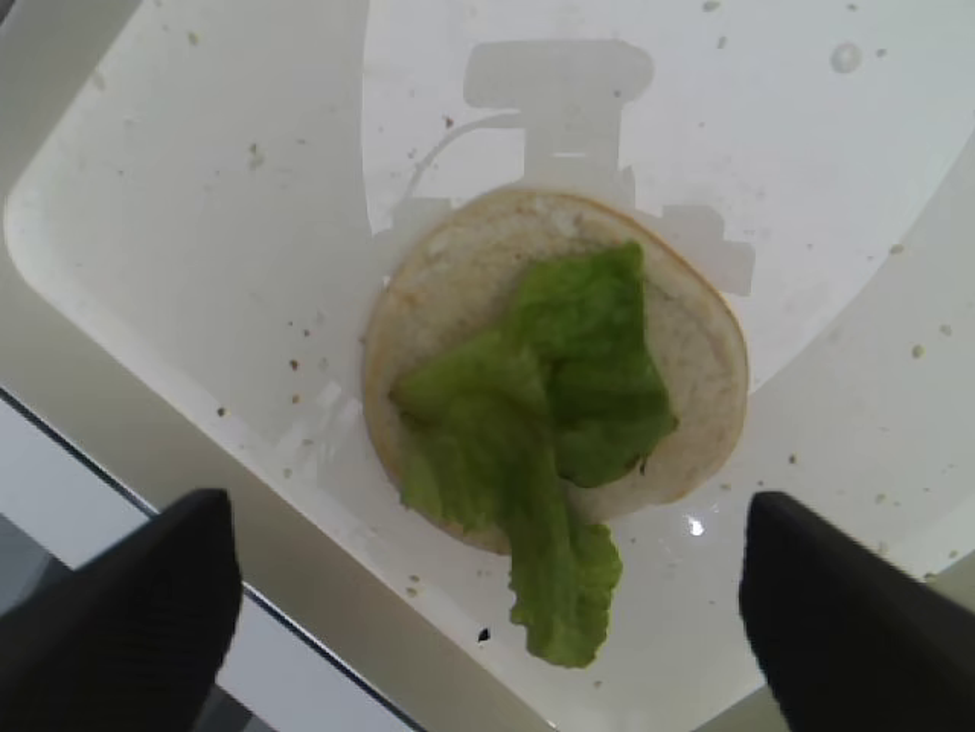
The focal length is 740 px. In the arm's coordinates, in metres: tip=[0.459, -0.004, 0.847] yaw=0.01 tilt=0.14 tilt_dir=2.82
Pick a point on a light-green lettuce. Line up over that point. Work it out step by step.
Light-green lettuce: pixel (532, 397)
Going straight down, the gripper lands at: (514, 438)
Offset right in the image ≈ 0.003 m
Offset up in the image ≈ 0.009 m
Image right, in the arm's axes = (cos(yaw), sin(yaw)) = (cos(0.01), sin(0.01)) = (1.000, 0.010)
Image up, in the arm's axes = (-sin(yaw), cos(yaw)) = (-0.010, 1.000)
Move = offset right * image right + offset up * image up = 0.003 * (1.000, 0.010) + 0.009 * (-0.010, 1.000) = (0.003, 0.009) m
Target = tip + move = (0.459, -0.004) + (0.003, 0.009) = (0.462, 0.005) m
Length of the move = sqrt(0.003^2 + 0.009^2) = 0.009 m
Lined up already (within 0.02 m)? 0.009 < 0.02, so yes
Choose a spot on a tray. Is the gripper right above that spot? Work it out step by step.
Tray: pixel (215, 199)
Going straight down, the gripper lands at: (514, 438)
Offset right in the image ≈ -0.076 m
Offset up in the image ≈ 0.043 m
Image right, in the arm's axes = (cos(yaw), sin(yaw)) = (cos(0.01), sin(0.01)) = (1.000, 0.010)
Image up, in the arm's axes = (-sin(yaw), cos(yaw)) = (-0.010, 1.000)
Move = offset right * image right + offset up * image up = -0.076 * (1.000, 0.010) + 0.043 * (-0.010, 1.000) = (-0.076, 0.042) m
Target = tip + move = (0.459, -0.004) + (-0.076, 0.042) = (0.383, 0.038) m
Length of the move = sqrt((-0.076)^2 + 0.042^2) = 0.087 m
Lined up (within 0.02 m)? 0.087 >= 0.02, so no
